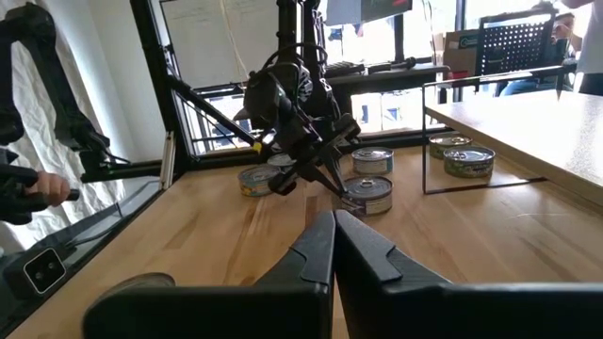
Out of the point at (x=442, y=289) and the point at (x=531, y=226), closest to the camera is the point at (x=442, y=289).
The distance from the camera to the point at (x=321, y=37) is 68.2 cm.
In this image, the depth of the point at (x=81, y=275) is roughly 41.0 cm.
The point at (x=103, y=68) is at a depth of 252.3 cm.
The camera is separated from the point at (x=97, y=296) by 36.7 cm.
